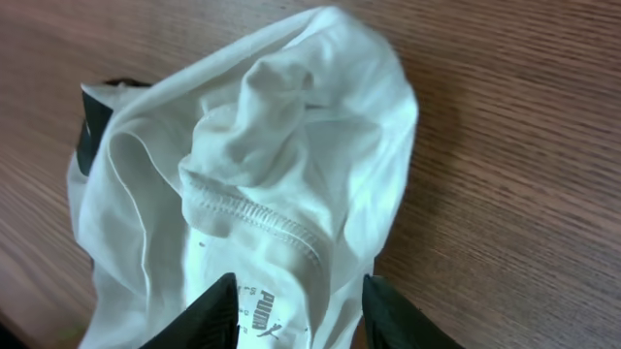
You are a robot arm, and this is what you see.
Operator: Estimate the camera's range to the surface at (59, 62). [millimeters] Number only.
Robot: 244
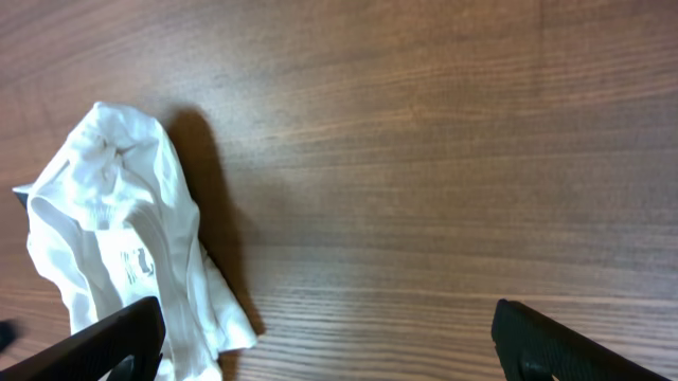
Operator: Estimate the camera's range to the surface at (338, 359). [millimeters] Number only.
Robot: 288
